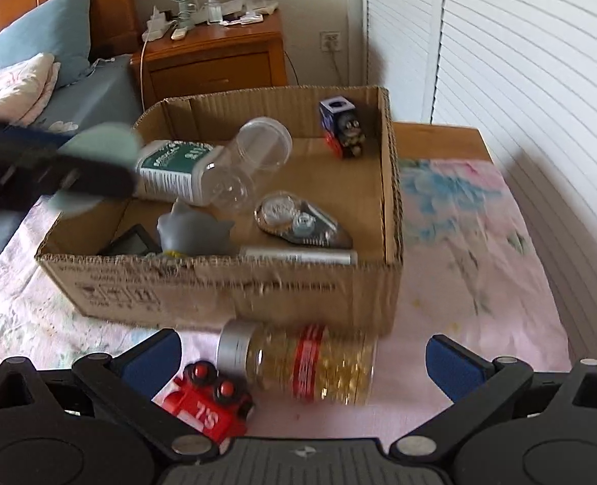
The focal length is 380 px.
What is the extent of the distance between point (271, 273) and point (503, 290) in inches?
7.18

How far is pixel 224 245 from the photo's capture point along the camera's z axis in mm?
274

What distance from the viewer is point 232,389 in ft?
0.681

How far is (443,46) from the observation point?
647mm

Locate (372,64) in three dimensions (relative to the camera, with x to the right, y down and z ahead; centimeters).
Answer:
(28.3, -68.5, 132.7)

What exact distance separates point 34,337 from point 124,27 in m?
1.221

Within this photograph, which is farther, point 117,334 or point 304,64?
point 304,64

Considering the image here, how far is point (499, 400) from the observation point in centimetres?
7.0

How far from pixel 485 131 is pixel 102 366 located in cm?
63.7

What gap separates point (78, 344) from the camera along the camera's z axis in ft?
0.882

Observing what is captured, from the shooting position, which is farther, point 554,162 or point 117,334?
point 554,162

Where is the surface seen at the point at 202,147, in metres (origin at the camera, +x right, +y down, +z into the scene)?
(-0.089, -0.088, 0.338)

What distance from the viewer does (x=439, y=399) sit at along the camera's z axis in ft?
0.710

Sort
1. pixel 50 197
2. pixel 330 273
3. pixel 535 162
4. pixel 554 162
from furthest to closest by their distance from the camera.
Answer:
pixel 535 162 > pixel 554 162 > pixel 330 273 > pixel 50 197

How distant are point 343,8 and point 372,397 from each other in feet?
4.951

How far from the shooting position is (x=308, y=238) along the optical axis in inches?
11.44

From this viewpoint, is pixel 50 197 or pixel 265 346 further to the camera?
pixel 265 346

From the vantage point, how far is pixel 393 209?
0.231 m

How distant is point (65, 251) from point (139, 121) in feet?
0.557

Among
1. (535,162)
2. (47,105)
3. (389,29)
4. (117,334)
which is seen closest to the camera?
(117,334)

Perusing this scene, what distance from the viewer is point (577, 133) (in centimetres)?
33.7

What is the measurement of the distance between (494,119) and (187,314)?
0.534 meters

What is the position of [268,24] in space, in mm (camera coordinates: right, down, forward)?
(-97, -692, 1066)
